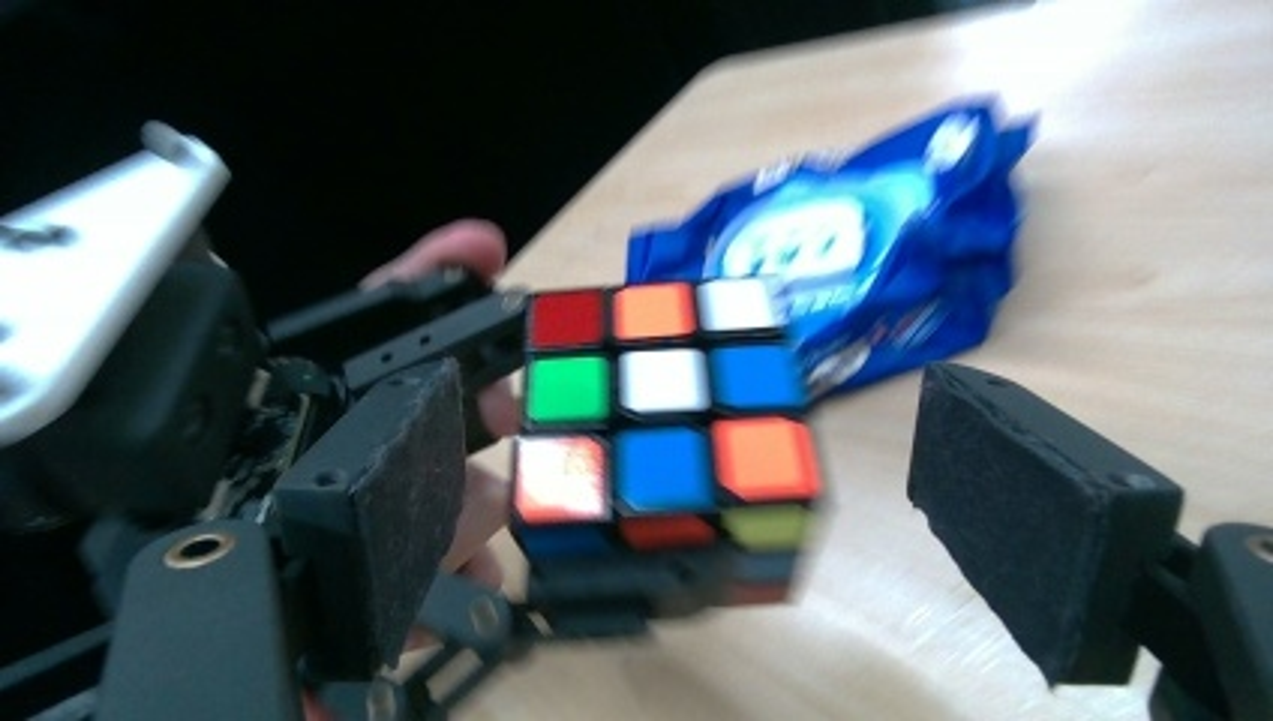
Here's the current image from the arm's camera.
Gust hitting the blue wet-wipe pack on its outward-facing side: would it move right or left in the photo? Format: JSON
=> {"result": "left"}
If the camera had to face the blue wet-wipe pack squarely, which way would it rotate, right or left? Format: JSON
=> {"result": "right"}
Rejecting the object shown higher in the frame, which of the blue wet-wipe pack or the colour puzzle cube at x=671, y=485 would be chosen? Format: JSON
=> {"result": "the colour puzzle cube"}
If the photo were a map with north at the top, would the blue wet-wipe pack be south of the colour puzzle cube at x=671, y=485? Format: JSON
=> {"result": "no"}
